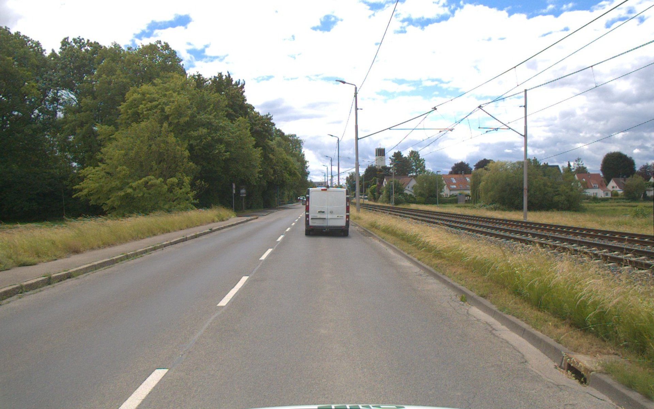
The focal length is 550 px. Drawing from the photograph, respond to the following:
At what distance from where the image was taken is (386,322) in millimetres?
6900

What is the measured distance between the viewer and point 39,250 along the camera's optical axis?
13892 mm

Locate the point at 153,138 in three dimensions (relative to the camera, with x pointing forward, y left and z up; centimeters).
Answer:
(4571, 1487, 493)

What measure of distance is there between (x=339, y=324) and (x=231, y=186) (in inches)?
2299

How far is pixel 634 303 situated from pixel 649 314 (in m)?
0.16

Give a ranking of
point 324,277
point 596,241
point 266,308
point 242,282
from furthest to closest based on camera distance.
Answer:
point 596,241
point 324,277
point 242,282
point 266,308

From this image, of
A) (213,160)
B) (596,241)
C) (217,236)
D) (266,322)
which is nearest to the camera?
(266,322)

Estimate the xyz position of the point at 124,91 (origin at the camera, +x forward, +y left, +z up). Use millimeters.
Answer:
(57771, 21829, 10924)

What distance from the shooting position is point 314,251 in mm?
16135

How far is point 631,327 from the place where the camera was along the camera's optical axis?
17.3 feet

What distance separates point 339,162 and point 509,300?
62.2m

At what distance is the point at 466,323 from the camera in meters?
6.92

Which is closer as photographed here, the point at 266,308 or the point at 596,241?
the point at 266,308

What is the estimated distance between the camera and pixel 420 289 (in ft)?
30.8

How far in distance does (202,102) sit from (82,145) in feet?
51.1

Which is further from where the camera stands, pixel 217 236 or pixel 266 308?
pixel 217 236

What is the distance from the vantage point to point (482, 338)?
6512 mm

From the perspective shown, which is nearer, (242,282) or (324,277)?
(242,282)

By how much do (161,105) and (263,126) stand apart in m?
14.7

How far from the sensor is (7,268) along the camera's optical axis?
11818mm

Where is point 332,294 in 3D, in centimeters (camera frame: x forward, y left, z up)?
(873, -1, -142)

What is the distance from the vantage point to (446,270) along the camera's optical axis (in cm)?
1082

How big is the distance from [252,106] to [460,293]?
192 feet
